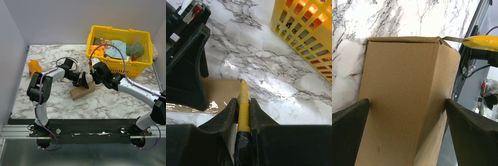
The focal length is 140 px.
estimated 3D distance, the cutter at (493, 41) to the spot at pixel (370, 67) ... 0.122 metres
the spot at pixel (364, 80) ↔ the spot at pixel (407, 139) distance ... 0.085 metres
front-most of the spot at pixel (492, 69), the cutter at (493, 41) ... the cutter at (493, 41)
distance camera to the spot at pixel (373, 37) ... 0.156 metres
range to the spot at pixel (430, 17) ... 0.266 metres
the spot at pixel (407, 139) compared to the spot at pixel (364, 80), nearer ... the spot at pixel (407, 139)
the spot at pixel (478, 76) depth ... 0.729 metres
